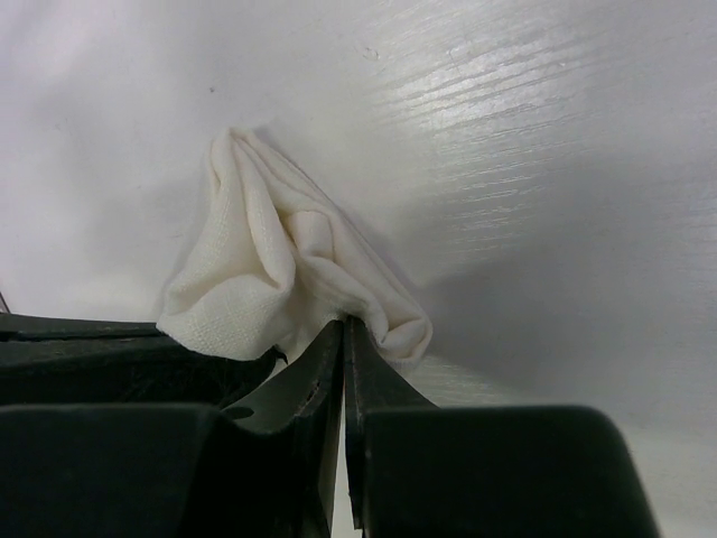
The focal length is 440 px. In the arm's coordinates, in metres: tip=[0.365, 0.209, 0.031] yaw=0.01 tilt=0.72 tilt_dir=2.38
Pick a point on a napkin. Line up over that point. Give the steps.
Napkin: pixel (263, 280)
Where the gripper would land: (353, 323)
Offset right in the image ≈ -0.012 m
Offset up in the image ≈ 0.024 m
Image right, in the arm's axes = (cos(yaw), sin(yaw)) = (cos(0.01), sin(0.01)) = (1.000, 0.010)
Image up, in the arm's axes = (-sin(yaw), cos(yaw)) = (-0.010, 1.000)
Move = offset right * image right + offset up * image up = -0.012 * (1.000, 0.010) + 0.024 * (-0.010, 1.000) = (-0.012, 0.024) m
Goal = tip + move = (0.365, 0.209) + (-0.012, 0.024) = (0.353, 0.233) m
Length of the move = sqrt((-0.012)^2 + 0.024^2) = 0.027 m
Lined up to begin with (within 0.02 m)? 0.027 >= 0.02, so no
